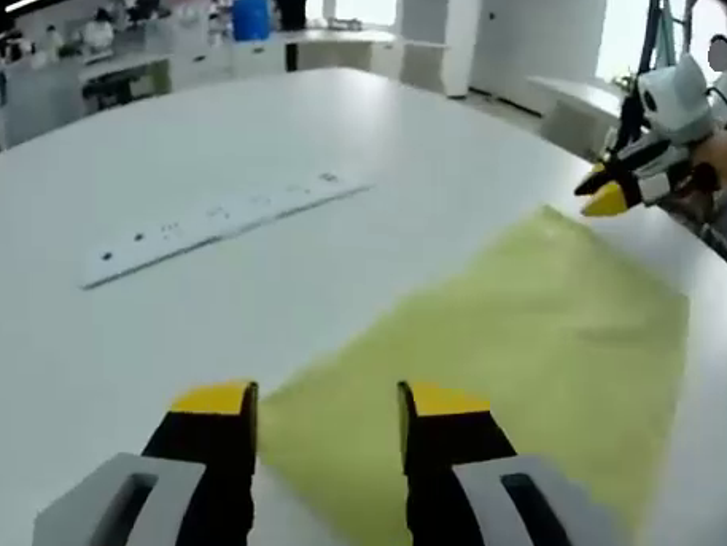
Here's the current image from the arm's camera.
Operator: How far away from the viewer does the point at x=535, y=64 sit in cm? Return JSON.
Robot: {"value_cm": 342.1}
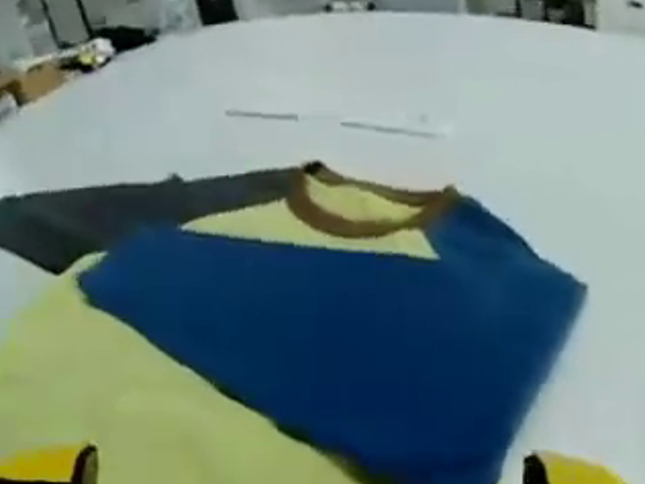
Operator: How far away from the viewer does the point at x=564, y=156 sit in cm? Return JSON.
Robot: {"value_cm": 33.7}
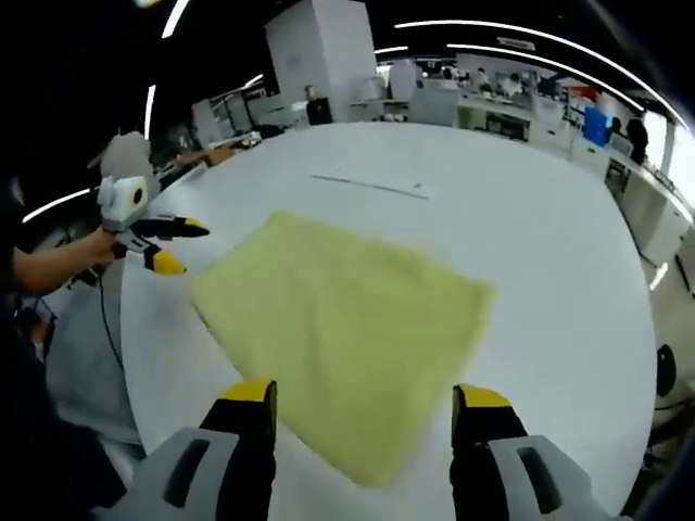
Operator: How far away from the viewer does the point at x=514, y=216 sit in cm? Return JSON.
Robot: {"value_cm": 29.6}
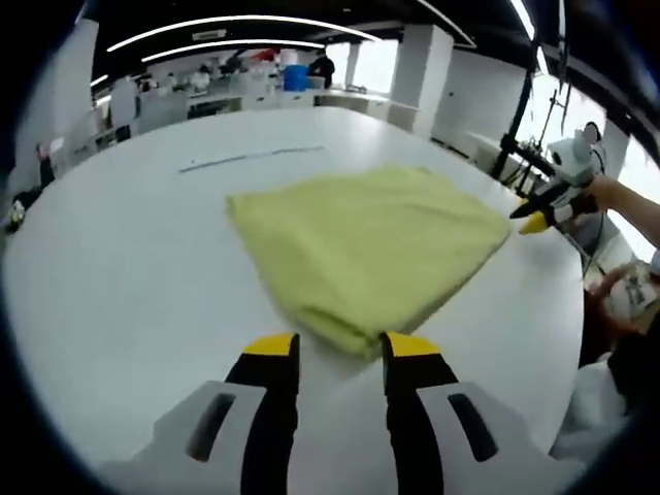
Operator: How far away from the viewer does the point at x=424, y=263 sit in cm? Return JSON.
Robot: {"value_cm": 19.5}
